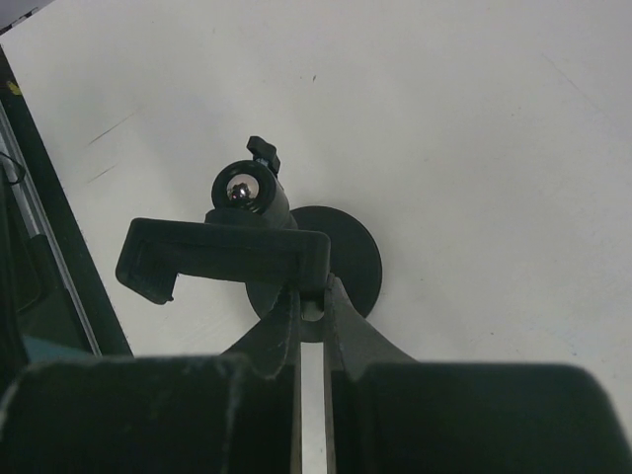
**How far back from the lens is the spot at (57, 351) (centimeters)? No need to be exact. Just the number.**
34

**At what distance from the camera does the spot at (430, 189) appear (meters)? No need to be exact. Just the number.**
0.32

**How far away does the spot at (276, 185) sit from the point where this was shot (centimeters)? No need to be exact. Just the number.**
16

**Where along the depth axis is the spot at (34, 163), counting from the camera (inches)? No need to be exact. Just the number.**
16

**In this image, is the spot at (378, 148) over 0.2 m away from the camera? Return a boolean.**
True

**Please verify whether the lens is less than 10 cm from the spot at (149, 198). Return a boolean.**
False

